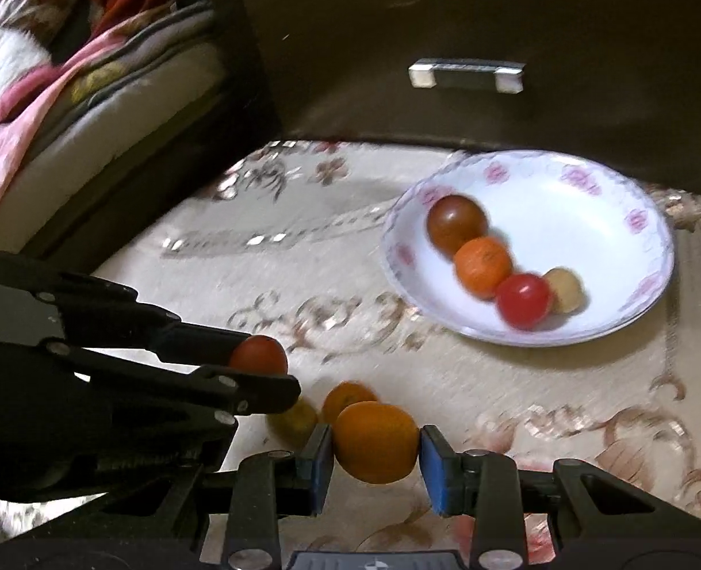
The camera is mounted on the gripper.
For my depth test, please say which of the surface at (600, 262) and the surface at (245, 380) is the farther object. The farther one is the surface at (600, 262).
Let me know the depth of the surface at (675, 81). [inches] Somewhere near 8.2 inches.
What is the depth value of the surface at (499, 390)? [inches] Looks like 8.0 inches.
